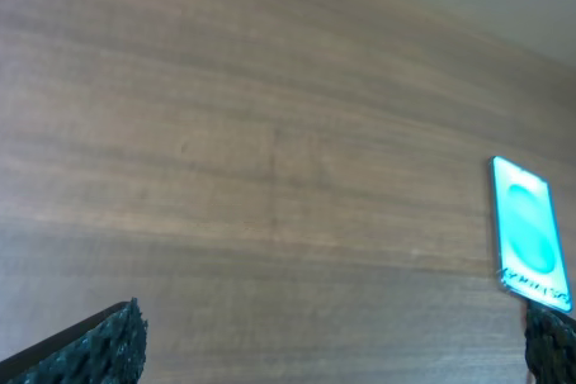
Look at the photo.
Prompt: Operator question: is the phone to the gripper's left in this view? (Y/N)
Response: N.

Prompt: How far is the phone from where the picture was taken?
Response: 32.2 centimetres.

